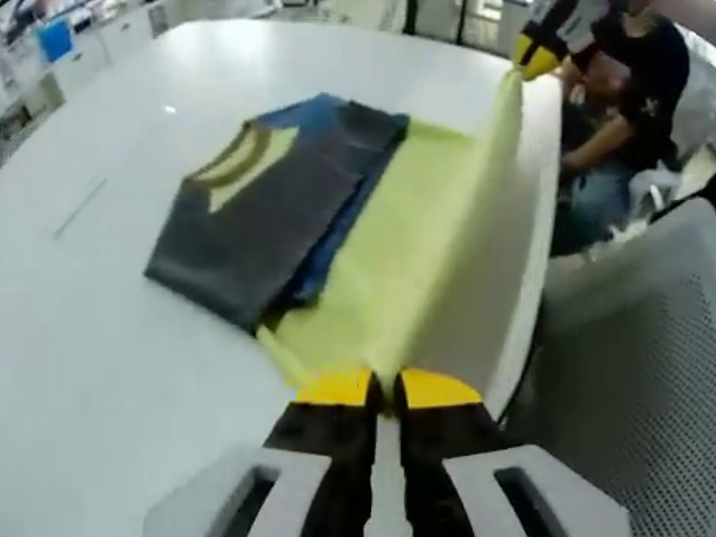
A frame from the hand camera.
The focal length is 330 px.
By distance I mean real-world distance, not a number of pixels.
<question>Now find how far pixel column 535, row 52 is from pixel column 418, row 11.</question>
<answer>69.1 cm.</answer>
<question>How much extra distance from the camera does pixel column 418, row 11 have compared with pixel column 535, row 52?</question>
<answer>47.2 cm.</answer>
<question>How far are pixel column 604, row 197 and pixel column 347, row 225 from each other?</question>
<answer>69.1 cm.</answer>
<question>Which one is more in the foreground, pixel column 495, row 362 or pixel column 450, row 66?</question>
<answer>Pixel column 495, row 362.</answer>
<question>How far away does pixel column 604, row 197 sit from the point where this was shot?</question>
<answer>62.6 cm.</answer>
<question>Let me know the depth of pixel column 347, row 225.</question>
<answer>30.9 cm.</answer>
